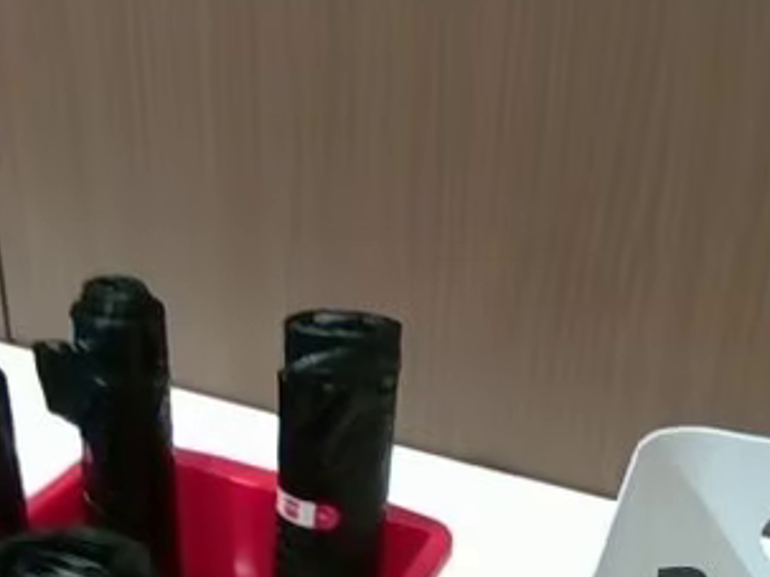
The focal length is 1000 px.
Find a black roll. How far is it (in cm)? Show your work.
Pixel: (341, 354)
Endpoints: (279, 500), (386, 510)
Apparent span = √((386 − 279)² + (510 − 500)²) = 107 px
Physical span ≈ 4.2 cm
Distance from the camera = focal length × physical span / apparent span = 1000 × 4.2 / 107 = 39.3 cm
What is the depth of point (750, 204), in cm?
48.7
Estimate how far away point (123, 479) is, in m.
0.42
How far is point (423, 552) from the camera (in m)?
0.41
